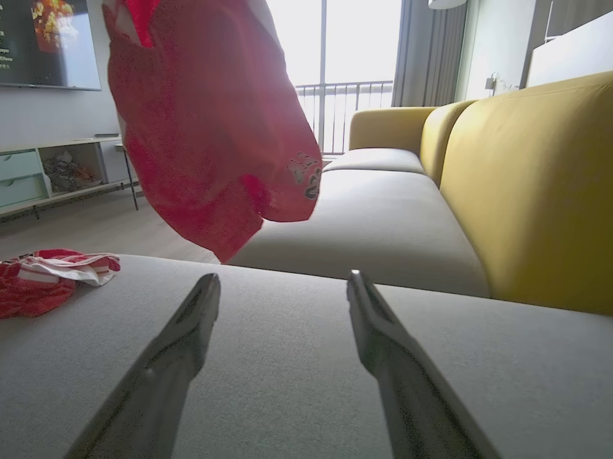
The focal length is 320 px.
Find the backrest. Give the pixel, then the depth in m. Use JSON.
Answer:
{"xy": [571, 185], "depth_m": 0.447}

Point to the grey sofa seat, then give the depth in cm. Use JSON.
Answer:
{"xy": [283, 356], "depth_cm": 30.8}

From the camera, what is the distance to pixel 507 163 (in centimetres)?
61.9

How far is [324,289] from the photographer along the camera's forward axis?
1.450ft

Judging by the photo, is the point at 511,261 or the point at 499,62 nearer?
the point at 511,261

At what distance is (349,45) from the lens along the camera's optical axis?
3.35 metres

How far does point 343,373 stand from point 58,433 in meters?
0.24

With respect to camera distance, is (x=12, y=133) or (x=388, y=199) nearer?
(x=388, y=199)

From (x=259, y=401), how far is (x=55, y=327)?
279 mm

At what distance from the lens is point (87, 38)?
2.28 m

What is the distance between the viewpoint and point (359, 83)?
343.6 cm

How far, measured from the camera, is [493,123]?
78.0 centimetres

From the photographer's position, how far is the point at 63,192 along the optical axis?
6.800 ft

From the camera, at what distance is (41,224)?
6.249 ft

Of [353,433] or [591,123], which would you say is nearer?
[353,433]

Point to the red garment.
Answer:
(201, 127)

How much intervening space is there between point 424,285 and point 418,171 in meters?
1.15

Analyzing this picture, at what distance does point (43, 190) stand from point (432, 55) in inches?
133.69

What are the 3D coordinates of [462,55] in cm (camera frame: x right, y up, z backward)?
(138.5, 154.6, -289.2)

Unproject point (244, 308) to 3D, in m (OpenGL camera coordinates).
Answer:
(-0.076, -0.099, -0.387)
